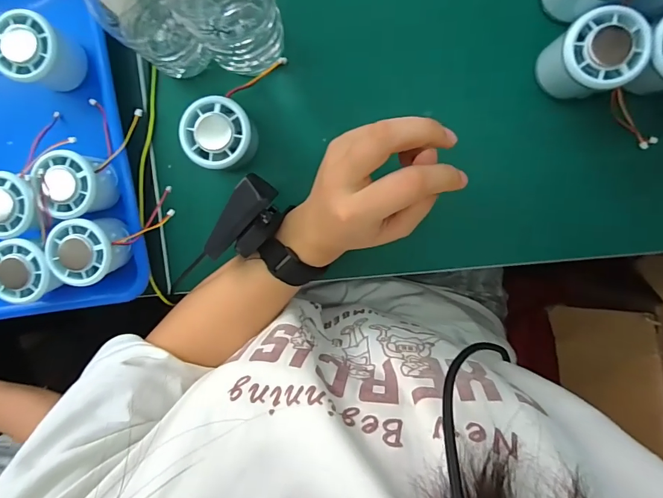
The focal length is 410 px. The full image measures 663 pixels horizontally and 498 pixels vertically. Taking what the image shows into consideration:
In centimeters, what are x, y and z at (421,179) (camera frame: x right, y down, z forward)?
(4.8, -3.9, 23.0)

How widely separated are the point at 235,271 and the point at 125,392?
0.387 ft

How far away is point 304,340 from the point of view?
312 millimetres

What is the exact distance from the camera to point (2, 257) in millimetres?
324

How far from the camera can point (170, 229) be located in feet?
1.25

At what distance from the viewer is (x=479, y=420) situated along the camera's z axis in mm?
255

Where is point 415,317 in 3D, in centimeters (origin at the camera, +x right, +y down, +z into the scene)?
(8.8, 7.2, 46.7)

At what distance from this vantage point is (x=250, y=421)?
253 mm

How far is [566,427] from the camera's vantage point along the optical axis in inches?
10.75

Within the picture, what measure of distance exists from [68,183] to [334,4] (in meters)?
0.28

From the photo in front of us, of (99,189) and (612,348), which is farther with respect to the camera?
(612,348)

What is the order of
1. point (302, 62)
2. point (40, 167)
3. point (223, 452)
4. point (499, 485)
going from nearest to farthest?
point (499, 485) → point (223, 452) → point (40, 167) → point (302, 62)

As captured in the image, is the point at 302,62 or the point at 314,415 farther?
the point at 302,62

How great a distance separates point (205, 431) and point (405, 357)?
14.7 centimetres

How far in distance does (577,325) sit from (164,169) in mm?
510

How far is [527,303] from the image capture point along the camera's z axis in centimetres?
59.5

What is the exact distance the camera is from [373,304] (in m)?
0.47

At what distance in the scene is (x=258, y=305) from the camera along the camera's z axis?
340 millimetres

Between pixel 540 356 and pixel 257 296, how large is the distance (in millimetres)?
432

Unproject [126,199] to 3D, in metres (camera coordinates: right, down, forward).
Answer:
(-0.185, -0.045, 0.351)

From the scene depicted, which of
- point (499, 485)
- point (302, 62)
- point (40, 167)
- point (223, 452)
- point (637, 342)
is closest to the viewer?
point (499, 485)

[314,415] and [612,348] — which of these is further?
[612,348]

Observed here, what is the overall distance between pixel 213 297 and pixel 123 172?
13.7 cm
